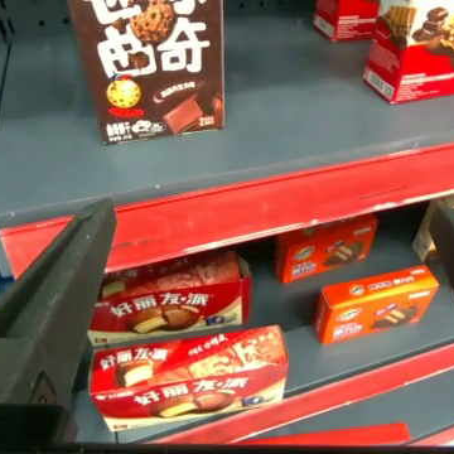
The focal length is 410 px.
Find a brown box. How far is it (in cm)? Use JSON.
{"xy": [149, 39], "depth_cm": 25.7}
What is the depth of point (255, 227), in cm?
29.5
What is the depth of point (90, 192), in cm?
26.4
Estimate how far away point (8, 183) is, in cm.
27.0
